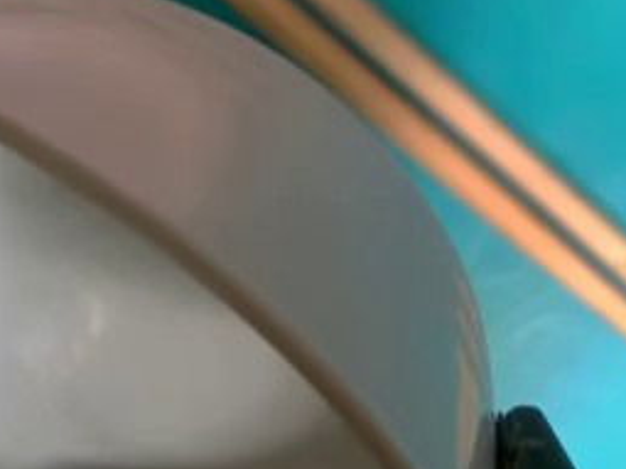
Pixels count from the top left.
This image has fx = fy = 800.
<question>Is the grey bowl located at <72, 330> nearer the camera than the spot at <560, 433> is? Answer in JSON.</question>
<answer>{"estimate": true}</answer>
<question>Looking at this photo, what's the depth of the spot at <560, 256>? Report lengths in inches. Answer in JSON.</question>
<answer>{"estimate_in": 6.7}</answer>
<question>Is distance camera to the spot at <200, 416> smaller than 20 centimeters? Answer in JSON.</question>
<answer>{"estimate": true}</answer>
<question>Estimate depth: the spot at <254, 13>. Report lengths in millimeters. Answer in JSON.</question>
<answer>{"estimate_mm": 156}</answer>
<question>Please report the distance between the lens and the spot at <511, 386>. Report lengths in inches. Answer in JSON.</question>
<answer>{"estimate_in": 7.4}</answer>
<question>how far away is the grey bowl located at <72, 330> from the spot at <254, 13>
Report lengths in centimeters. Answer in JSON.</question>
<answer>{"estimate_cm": 6.5}</answer>
